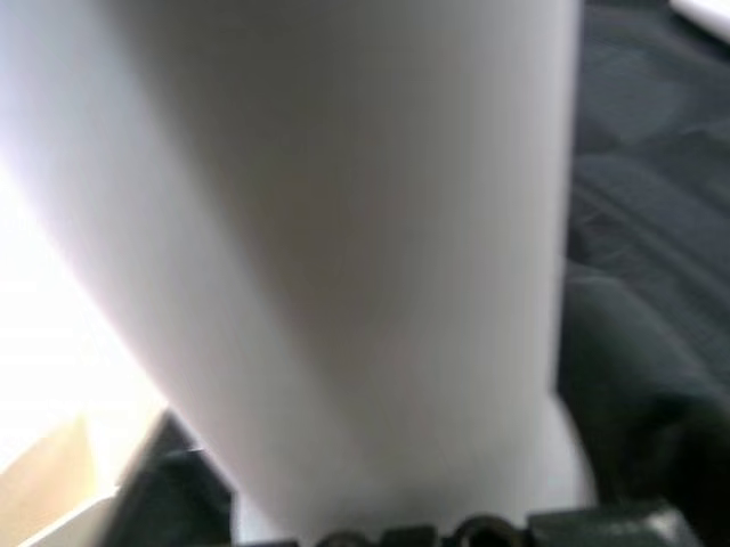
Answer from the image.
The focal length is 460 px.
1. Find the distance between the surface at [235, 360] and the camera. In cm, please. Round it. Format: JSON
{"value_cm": 9}
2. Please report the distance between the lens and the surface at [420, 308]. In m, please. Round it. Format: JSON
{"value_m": 0.09}
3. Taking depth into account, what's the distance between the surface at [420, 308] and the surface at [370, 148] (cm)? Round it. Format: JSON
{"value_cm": 3}
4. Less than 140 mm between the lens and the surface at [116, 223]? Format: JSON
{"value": true}
